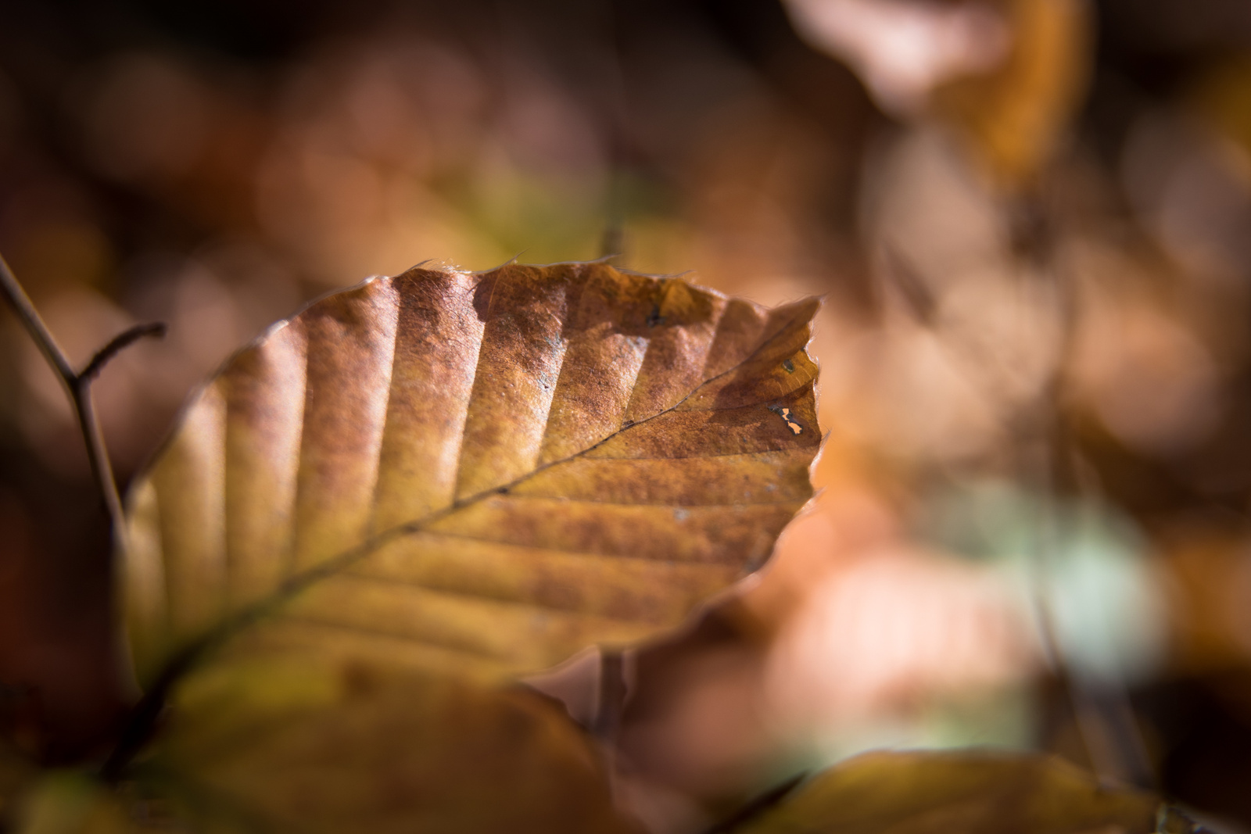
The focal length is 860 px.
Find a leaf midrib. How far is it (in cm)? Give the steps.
Position in the image: (335, 567)
Opposite edges: (100, 771), (801, 312)
Size in the image = sqrt((801 - 100)**2 + (771 - 312)**2) = 838 px
Actual size ~ 6.7 cm
Depth = focal length * actual size / size in the image = 860 * 6.7 / 838 = 6.9 cm
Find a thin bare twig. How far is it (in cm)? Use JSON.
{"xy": [120, 346], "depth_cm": 7.4}
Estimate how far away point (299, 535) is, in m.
0.071
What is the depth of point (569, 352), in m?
0.070
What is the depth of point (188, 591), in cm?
6.9
